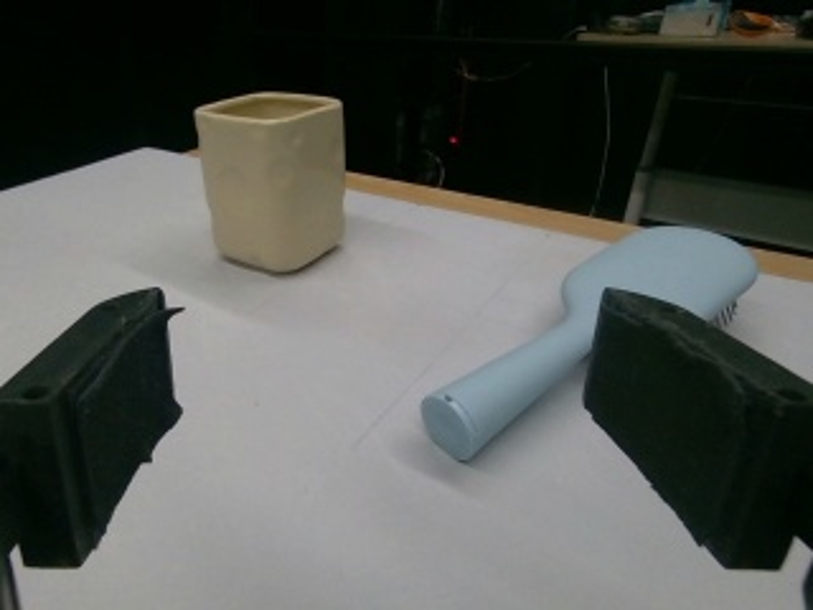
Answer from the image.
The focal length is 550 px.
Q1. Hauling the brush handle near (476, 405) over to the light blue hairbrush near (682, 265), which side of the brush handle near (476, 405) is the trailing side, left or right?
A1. left

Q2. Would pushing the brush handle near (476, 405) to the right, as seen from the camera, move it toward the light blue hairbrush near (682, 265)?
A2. yes

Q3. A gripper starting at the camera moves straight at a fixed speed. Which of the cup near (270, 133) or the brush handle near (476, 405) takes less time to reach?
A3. the brush handle

